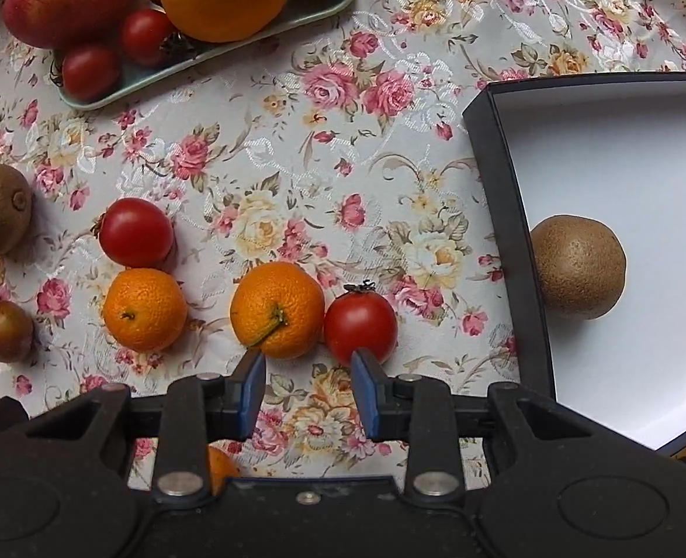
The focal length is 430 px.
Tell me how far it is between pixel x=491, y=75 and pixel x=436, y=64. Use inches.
The distance is about 1.2 in.
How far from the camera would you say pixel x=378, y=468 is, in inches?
Approximately 8.3 in.
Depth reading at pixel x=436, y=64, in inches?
Somewhere near 8.2 in.
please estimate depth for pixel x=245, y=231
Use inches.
Estimated at 8.1 in.
